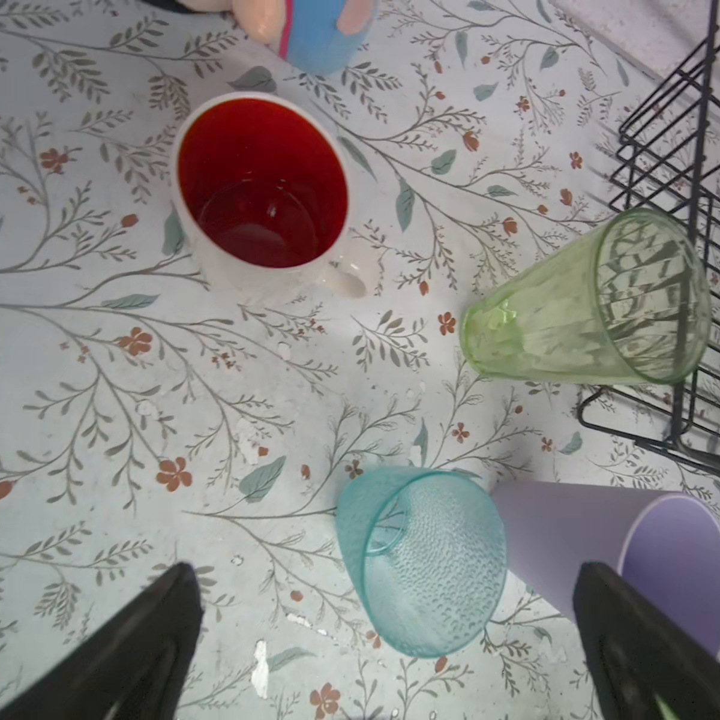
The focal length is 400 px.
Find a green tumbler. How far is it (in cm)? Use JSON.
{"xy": [601, 316], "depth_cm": 18.6}
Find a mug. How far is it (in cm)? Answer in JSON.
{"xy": [261, 186], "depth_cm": 25.8}
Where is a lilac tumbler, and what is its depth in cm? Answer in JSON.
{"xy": [653, 533], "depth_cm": 24.4}
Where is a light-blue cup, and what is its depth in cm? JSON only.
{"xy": [417, 518], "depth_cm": 27.8}
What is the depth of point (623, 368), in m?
0.191
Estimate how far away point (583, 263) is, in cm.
19.4
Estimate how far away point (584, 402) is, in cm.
35.5
